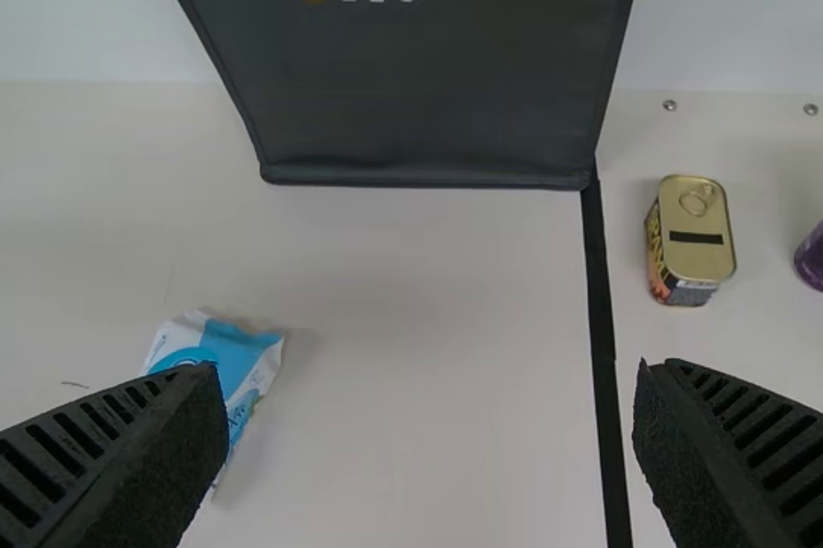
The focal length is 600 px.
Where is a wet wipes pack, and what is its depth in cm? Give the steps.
Pixel: (193, 339)
Edge pixels: (156, 333), (262, 396)
Apparent size = sqrt((262 - 156)**2 + (396 - 333)**2) = 123 px
Real size ~ 8.8 cm
Distance from the camera = focal length * real size / apparent size = 600 * 8.8 / 123 = 42.9 cm
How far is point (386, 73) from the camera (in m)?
0.438
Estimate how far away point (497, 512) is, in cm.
42.4
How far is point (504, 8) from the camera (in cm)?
38.9
